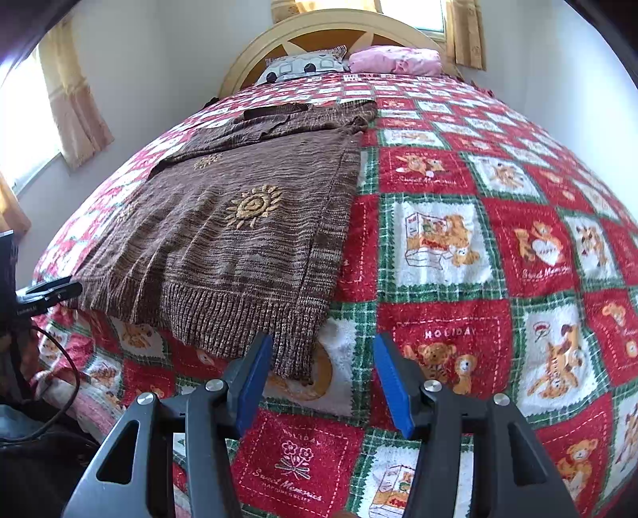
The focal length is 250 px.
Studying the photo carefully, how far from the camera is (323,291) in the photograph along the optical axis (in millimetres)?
151

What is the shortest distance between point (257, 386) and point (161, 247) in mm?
174

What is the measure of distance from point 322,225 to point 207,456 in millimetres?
159

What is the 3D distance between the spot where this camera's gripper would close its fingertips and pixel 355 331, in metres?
0.02

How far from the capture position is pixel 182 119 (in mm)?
1701

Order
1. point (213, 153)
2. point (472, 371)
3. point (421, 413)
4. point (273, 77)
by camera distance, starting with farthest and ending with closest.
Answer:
point (273, 77)
point (213, 153)
point (472, 371)
point (421, 413)

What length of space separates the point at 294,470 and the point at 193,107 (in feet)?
8.40

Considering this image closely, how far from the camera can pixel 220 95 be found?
1.55m

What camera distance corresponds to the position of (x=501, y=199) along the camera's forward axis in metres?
0.17

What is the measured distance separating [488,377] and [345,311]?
0.10m

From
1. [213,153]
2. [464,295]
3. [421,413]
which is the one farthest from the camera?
[213,153]

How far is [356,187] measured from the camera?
0.665ft

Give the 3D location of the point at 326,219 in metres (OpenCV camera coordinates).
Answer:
(0.004, -0.041, 0.180)

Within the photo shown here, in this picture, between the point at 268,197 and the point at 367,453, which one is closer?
the point at 367,453

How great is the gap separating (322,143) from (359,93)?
1.662 ft

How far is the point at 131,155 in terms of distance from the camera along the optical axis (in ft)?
4.17

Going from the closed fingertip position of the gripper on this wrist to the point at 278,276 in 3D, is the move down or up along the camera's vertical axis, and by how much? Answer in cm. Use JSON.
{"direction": "up", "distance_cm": 3.5}

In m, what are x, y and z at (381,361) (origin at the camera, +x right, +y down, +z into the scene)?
(0.027, 0.038, 0.102)

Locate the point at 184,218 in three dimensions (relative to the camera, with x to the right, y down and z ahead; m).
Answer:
(-0.134, -0.056, 0.211)

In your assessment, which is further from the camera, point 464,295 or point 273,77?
point 273,77

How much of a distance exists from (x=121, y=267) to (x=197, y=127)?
0.67 m

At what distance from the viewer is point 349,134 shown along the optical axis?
27.3 cm

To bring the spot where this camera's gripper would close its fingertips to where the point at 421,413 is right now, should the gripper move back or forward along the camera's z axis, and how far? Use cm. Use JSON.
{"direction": "back", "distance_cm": 6.5}

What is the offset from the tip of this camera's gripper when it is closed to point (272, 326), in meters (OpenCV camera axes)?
(-0.031, -0.004, 0.018)

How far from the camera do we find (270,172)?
24.5cm

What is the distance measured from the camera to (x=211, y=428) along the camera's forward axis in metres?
0.05

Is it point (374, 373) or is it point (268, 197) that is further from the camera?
point (268, 197)
